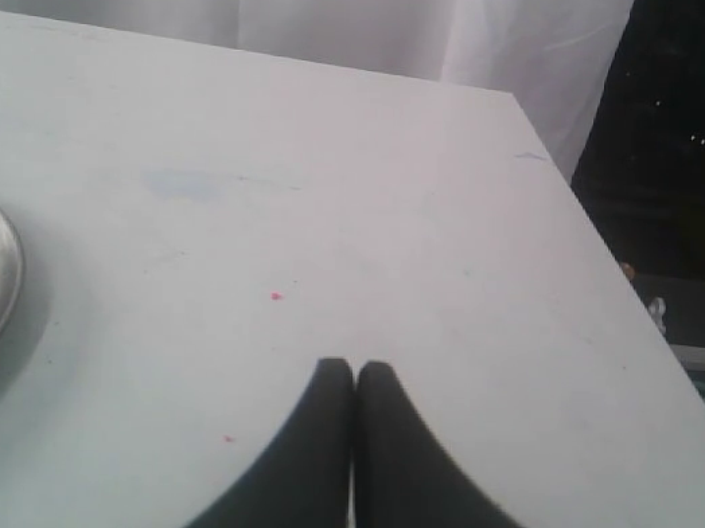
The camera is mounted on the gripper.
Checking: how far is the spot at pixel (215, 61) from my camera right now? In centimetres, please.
Its depth is about 59.6 centimetres.

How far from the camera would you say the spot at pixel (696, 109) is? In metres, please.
That's 1.371 metres.

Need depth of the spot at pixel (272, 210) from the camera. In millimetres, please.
It's roughly 430 millimetres from the lens.

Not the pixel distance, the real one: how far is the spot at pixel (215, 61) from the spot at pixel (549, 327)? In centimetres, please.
They're about 39.0 centimetres apart.

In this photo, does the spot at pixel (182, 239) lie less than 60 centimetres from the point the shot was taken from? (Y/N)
Y.

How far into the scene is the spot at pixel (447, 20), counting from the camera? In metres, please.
The camera is 0.689 metres from the spot at pixel (447, 20).

